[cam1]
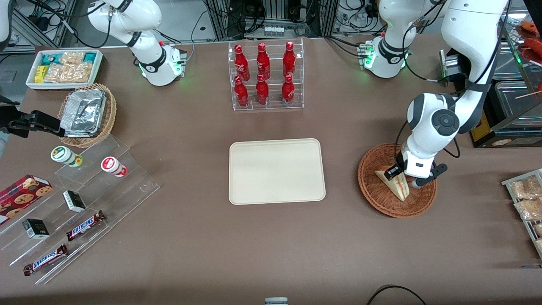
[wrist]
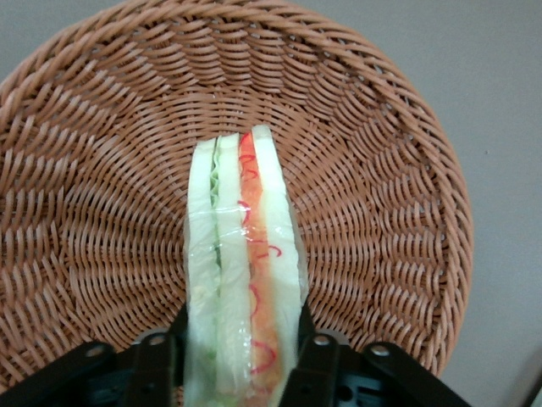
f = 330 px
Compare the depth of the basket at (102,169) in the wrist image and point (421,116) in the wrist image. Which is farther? the basket at (102,169) in the wrist image
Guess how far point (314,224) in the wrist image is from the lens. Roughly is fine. about 222 mm
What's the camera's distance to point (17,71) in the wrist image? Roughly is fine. about 169 mm
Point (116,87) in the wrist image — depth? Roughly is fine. about 195 mm
